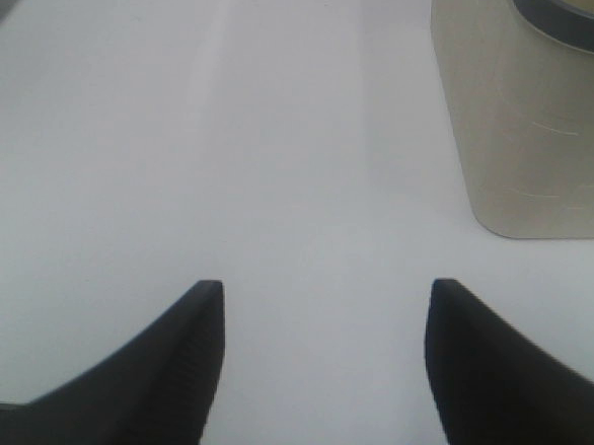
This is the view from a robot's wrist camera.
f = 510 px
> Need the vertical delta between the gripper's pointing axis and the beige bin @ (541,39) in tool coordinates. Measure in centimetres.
4.7cm up
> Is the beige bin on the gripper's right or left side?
right
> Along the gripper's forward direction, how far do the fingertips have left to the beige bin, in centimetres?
roughly 18.0cm
